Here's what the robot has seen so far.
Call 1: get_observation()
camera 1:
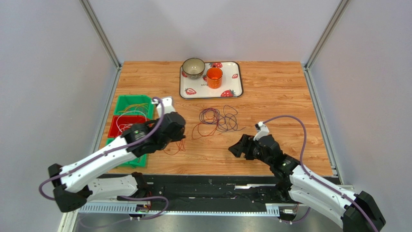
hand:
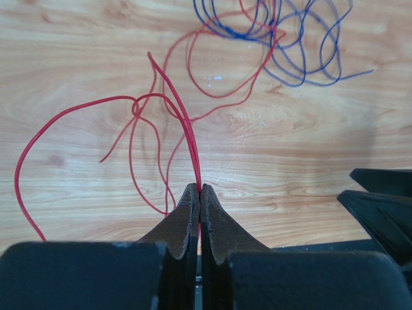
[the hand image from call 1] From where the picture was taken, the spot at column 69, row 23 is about 28 centimeters away.
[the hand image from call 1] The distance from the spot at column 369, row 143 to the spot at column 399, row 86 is 9 centimeters.
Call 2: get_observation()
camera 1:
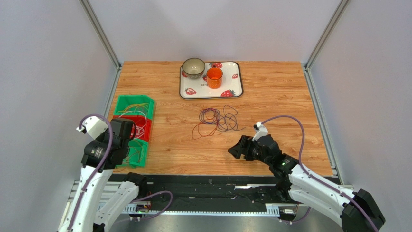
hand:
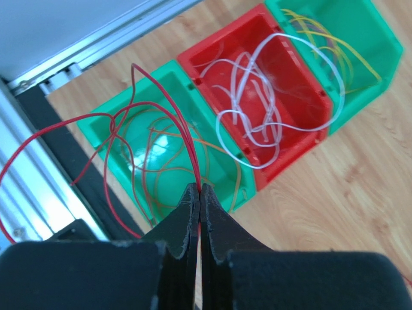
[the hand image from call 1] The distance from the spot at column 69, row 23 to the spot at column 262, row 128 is 24 centimeters.
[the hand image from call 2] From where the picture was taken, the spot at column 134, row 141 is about 36 centimeters away.
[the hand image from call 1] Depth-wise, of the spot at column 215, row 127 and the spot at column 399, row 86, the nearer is the spot at column 215, row 127.
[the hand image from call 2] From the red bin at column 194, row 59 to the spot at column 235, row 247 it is 27 centimeters.
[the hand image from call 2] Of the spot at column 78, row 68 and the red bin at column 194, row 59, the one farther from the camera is the spot at column 78, row 68.
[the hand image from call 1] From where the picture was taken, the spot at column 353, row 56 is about 37 centimeters away.
